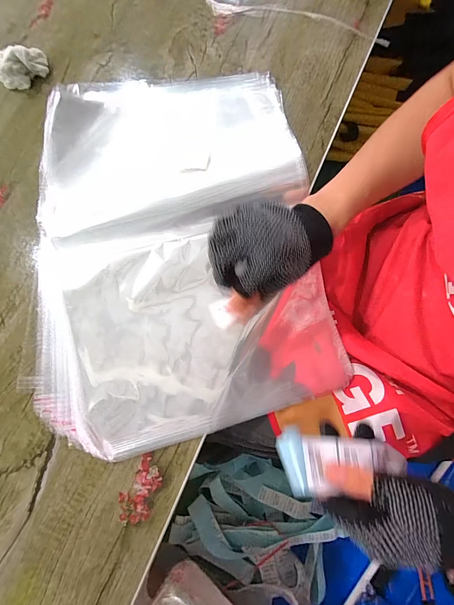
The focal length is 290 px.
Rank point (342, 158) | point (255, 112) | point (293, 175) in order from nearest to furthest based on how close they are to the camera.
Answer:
point (293, 175) → point (255, 112) → point (342, 158)

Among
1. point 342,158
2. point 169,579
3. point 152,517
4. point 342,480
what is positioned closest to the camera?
point 342,480

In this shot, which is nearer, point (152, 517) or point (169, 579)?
point (152, 517)

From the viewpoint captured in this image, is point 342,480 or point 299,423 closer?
point 342,480

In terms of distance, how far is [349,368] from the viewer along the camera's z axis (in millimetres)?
341

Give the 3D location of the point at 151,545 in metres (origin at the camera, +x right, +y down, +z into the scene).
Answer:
(-0.073, 0.240, 0.286)

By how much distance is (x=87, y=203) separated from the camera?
0.369 metres

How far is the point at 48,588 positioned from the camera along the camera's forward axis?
0.928ft

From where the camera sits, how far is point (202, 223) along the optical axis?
0.351 meters

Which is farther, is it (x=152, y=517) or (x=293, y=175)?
(x=293, y=175)

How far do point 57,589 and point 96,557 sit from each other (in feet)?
0.146

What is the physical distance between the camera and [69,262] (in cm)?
35.4

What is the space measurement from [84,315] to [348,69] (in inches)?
19.08

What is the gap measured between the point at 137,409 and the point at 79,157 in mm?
320

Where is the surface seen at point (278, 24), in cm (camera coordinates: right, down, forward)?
(7.8, -41.2, 44.0)

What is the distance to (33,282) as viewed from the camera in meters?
0.358

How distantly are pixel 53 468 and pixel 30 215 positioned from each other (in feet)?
0.988

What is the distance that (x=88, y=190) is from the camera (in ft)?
1.230

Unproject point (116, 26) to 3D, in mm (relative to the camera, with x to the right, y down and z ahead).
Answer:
(-167, -419, 460)

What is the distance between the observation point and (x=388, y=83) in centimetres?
70.8

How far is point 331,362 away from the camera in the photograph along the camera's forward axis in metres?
0.344

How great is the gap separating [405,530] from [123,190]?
431 millimetres

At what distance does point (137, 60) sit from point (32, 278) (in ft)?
1.119
